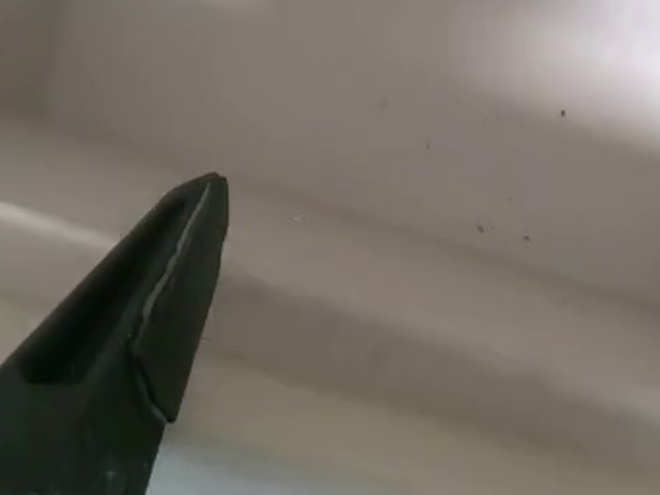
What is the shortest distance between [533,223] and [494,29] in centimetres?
9.1

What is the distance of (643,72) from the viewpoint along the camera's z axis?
269 mm

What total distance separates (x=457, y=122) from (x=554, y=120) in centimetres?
4.5

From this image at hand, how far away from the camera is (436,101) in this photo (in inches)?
11.19

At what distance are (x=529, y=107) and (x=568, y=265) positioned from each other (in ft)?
0.257

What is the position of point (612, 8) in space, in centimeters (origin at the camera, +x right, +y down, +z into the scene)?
(12.7, -10.8, 26.5)

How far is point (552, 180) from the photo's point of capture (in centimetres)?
28.5

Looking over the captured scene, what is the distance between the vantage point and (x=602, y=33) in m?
0.268

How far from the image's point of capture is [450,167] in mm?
290

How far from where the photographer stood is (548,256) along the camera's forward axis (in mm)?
293

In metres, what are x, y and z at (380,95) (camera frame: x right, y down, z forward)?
(0.023, -0.069, 0.284)

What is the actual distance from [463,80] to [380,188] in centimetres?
6.3

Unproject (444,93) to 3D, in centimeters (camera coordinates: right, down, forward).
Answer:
(5.2, -7.0, 28.3)

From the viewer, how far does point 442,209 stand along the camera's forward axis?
0.296 m

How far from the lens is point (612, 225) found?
0.286m

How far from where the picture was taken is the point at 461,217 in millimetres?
295
